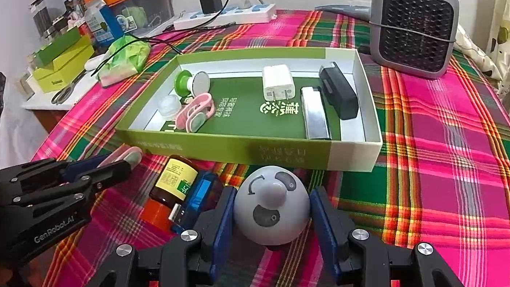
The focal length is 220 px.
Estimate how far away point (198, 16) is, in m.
0.464
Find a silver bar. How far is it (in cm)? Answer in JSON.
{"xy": [315, 118], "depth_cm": 19.8}
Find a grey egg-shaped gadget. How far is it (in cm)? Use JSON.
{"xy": [272, 209], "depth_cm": 10.2}
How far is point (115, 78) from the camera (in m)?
0.322
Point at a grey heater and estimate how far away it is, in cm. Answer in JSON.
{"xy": [413, 27], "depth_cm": 20.3}
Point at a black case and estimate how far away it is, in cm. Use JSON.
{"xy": [339, 92], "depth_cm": 19.5}
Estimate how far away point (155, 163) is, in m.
0.195
